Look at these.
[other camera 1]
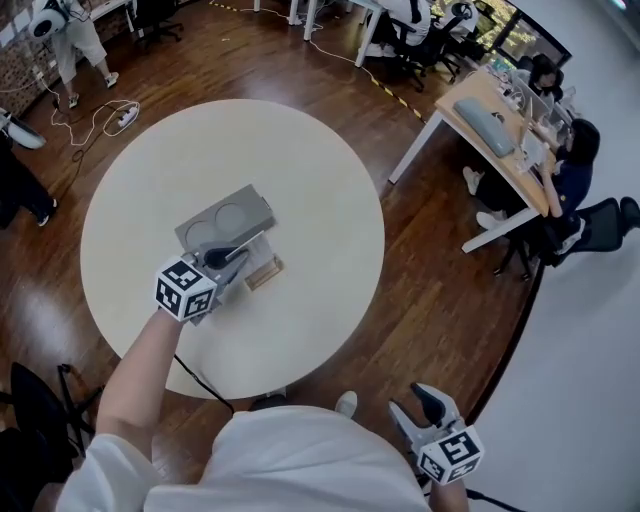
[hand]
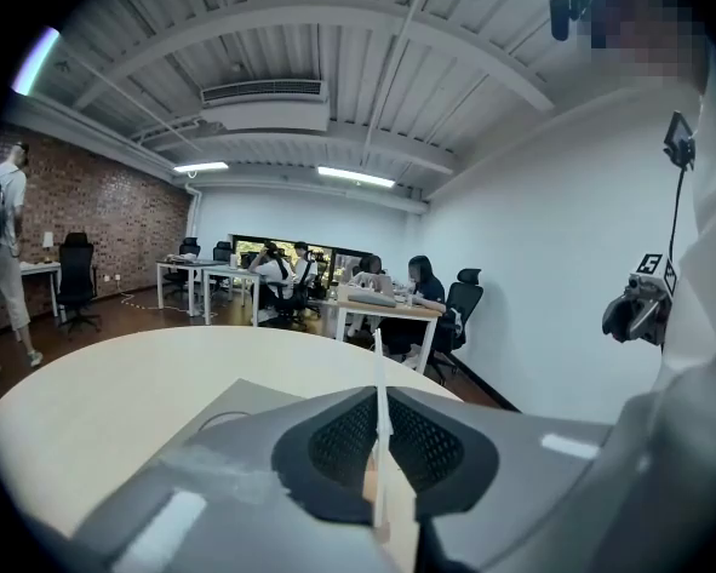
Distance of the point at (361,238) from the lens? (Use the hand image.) 3.77 m
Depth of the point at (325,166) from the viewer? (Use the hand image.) 2.25 m
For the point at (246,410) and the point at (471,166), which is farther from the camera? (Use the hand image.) The point at (471,166)
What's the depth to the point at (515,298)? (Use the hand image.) 1.24 m
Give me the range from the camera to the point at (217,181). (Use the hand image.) 2.83 m
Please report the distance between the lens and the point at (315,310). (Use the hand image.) 3.34 m
